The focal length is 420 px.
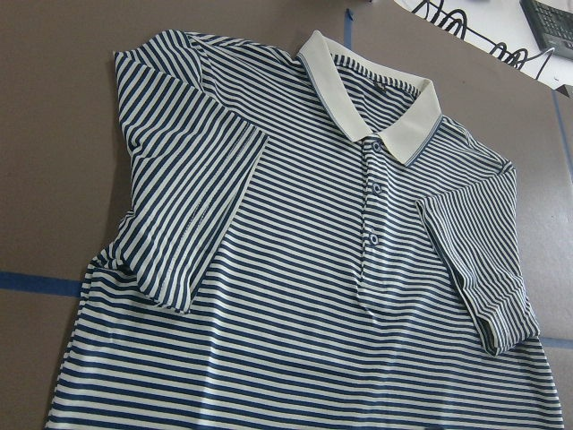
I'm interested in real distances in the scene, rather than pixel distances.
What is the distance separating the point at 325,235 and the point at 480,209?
0.709 feet

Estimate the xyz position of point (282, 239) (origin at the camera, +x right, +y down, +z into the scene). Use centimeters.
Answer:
(-0.4, 1.8, 33.4)

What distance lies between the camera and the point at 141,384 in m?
0.254

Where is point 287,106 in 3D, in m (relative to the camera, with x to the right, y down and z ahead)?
(0.001, -0.103, 0.386)

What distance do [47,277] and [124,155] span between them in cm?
9.9

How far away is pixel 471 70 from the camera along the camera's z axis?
0.564 m

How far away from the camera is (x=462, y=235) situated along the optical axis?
17.31 inches

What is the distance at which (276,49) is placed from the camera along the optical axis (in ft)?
1.280

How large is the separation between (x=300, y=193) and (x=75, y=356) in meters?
0.205

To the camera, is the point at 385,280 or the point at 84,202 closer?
the point at 84,202

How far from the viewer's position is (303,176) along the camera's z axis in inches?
14.41

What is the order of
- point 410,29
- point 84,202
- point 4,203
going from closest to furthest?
point 4,203 < point 84,202 < point 410,29

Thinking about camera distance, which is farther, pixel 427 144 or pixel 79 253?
pixel 427 144

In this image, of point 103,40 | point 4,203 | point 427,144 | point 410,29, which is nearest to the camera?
point 4,203

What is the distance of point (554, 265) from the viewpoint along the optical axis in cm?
51.0

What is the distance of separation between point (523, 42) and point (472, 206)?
625 millimetres

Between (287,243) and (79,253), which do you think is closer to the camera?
(79,253)

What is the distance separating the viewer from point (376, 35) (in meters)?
0.489

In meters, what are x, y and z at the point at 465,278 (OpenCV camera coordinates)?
(0.175, 0.060, 0.408)

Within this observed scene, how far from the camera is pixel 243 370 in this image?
286 mm

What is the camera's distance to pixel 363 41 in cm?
47.4

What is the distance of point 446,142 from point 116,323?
395 mm

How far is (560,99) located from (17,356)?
78.1cm
